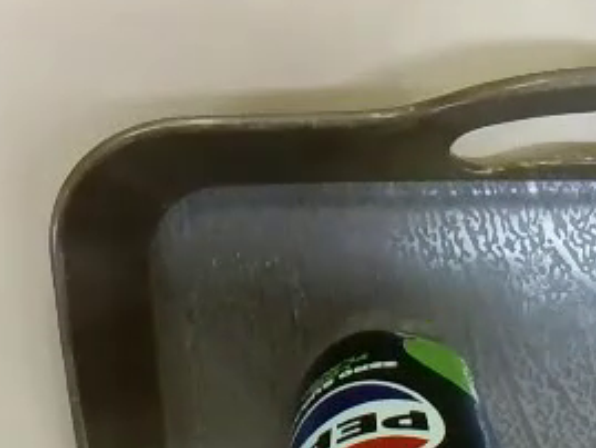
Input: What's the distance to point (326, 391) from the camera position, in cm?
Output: 17.9 centimeters
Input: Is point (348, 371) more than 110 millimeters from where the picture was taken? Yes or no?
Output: yes
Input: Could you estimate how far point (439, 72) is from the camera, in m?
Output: 0.210 meters
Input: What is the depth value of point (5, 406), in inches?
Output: 9.3 inches
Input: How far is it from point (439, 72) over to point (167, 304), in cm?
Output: 9.8 centimeters
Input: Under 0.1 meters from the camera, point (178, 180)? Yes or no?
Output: no
